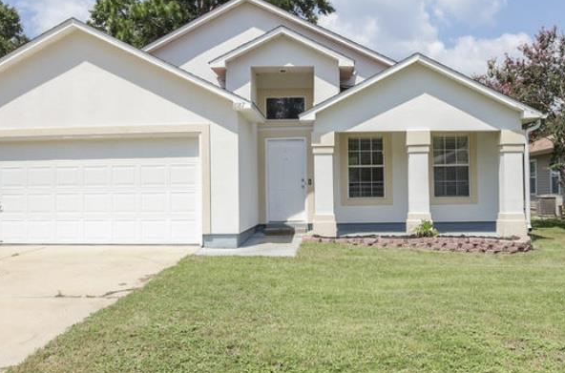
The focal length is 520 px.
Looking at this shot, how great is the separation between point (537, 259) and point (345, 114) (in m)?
5.78

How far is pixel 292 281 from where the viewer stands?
25.6 feet

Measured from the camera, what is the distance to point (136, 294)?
7.04 metres

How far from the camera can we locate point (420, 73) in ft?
43.7

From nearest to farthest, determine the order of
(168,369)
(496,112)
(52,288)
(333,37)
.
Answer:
(168,369) < (52,288) < (496,112) < (333,37)

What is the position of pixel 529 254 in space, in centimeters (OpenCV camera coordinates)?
(529, 145, 1096)

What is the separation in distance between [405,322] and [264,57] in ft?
34.4

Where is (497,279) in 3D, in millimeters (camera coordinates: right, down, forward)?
(3375, 1447, 8021)

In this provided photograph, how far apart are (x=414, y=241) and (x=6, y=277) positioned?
8528 mm

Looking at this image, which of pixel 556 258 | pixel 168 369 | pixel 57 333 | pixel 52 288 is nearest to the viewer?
pixel 168 369

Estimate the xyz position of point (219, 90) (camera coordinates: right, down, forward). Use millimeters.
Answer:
(-1349, -2100, 11336)

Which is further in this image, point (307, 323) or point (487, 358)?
point (307, 323)

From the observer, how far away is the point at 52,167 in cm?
1190

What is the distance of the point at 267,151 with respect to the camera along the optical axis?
14.5 m

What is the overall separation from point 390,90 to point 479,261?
5.34m

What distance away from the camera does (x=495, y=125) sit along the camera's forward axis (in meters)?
13.3

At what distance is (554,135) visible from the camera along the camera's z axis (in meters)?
15.5

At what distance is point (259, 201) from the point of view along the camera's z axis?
1435 centimetres

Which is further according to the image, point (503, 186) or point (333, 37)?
point (333, 37)

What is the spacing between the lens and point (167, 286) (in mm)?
7451

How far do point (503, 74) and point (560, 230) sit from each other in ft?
18.2

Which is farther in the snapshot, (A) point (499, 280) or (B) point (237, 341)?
(A) point (499, 280)

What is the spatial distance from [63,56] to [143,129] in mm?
2463
